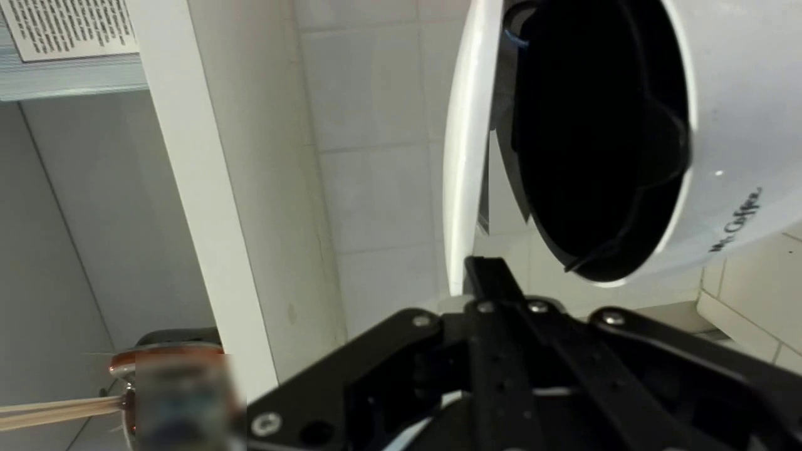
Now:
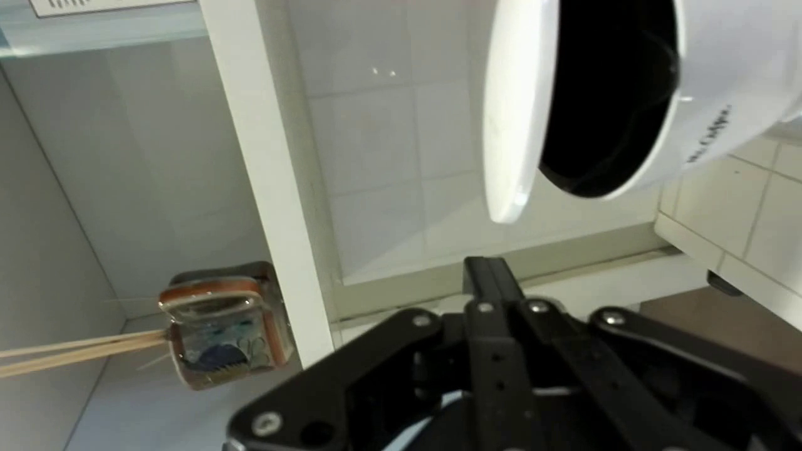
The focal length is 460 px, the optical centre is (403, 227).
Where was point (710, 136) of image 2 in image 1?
[738, 222]
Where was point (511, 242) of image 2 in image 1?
hidden
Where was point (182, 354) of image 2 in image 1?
[135, 427]
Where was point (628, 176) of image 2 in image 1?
[637, 264]
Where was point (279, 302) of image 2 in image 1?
hidden
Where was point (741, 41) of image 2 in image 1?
[775, 112]
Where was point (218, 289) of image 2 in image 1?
[177, 355]
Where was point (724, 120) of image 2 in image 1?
[754, 205]
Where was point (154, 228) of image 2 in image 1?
[156, 275]
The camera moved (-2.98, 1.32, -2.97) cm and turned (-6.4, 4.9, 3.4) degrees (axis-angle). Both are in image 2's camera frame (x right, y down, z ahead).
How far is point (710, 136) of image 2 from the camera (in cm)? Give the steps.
In image 1: (738, 222)
Lens distortion: small
With the camera's turn undone = (738, 222) rotated by (6.4, -4.9, -3.4) degrees = (682, 154)
Parallax in x = 682 - 710 = -28 px
Pixels from centre = 682 - 403 = 279 px
Depth = (focal length * move right - pixels from centre * move ahead) / parallax = (460 * (-2.98) - 279 * (-2.97)) / (-28) = (-1370.8 - (-828.63)) / (-28) = -542.17 / (-28) = 19.4 cm
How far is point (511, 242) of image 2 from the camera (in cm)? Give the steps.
In image 1: hidden, so can't triangulate
Depth ≈ 61.4 cm
